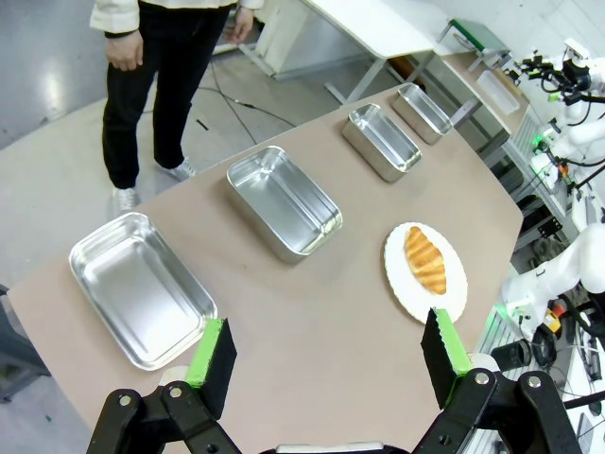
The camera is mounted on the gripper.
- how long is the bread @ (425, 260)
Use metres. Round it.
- Approximately 0.15 m
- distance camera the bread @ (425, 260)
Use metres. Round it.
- Approximately 0.64 m
